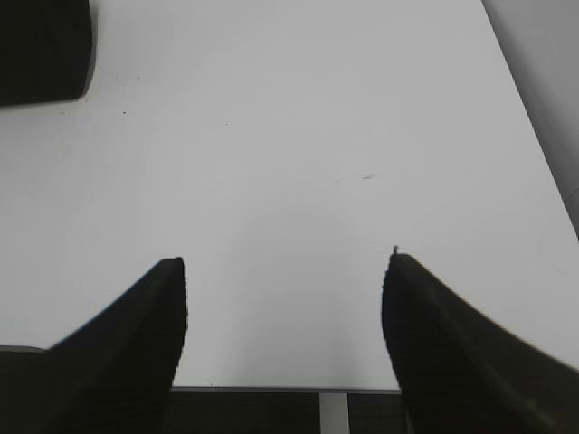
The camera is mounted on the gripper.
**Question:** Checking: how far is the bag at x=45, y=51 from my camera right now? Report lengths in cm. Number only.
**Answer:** 37.4

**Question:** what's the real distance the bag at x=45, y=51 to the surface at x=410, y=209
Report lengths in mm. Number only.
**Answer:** 331

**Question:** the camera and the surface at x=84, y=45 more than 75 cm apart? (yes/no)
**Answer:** no

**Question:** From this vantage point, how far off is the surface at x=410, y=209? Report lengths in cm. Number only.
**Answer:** 36.8

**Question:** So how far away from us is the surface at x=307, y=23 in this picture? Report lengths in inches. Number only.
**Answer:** 19.5

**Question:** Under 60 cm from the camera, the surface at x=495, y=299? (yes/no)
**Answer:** yes

